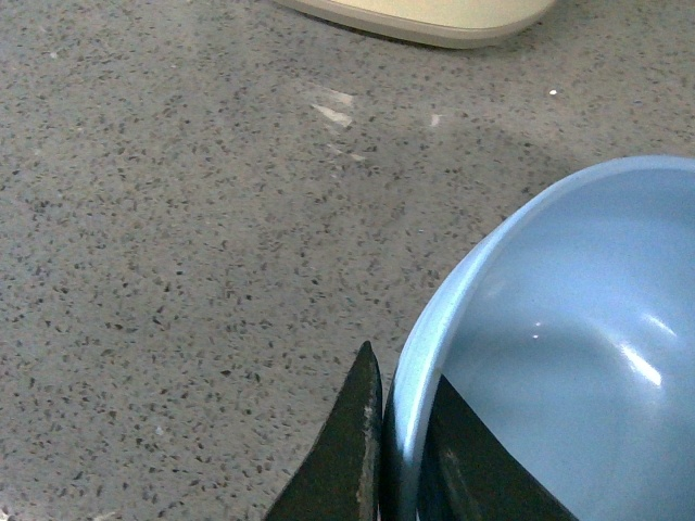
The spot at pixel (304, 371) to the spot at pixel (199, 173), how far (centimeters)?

9.3 cm

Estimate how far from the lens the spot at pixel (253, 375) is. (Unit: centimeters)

15.3 cm

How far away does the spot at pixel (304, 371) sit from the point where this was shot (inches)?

6.0 in

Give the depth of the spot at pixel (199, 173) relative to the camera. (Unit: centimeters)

18.0 cm

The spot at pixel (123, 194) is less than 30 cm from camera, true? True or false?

true

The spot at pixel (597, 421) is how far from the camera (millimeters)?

128 mm

